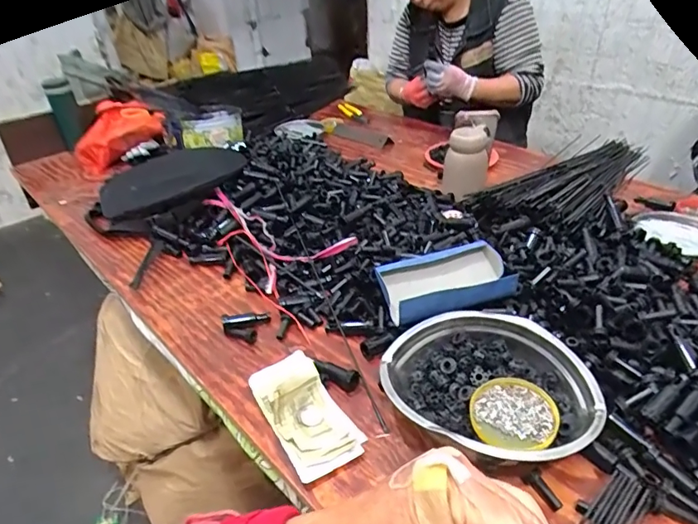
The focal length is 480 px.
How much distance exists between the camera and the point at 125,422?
1022 mm

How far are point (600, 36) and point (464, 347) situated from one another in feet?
6.177

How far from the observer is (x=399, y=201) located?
919 mm

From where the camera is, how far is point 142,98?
1.392 m

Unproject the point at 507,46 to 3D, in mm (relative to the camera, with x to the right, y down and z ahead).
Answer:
(494, -674, 1507)

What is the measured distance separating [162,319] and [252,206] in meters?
0.270

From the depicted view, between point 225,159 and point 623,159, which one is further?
point 623,159

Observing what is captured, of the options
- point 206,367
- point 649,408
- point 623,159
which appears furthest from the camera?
point 623,159

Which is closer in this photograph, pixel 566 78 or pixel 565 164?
pixel 565 164

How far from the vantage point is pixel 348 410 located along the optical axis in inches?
22.21

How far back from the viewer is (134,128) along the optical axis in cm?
126.8

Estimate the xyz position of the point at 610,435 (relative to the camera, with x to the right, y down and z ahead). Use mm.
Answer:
(268, 178, 495)

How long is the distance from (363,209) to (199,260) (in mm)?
300

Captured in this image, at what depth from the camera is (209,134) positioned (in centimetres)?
119.5

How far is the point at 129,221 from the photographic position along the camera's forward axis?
0.901 m

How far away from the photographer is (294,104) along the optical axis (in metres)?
1.664

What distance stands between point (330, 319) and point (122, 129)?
93.4cm

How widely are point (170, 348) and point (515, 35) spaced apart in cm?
140.3

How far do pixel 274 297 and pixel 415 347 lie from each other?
9.47 inches

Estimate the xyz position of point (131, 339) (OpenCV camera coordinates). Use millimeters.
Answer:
(-436, 155, 967)

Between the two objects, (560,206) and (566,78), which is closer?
(560,206)

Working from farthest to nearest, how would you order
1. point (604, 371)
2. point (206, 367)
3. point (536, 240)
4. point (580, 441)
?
point (536, 240) > point (206, 367) > point (604, 371) > point (580, 441)

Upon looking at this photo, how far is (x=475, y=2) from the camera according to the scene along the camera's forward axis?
1.533 metres
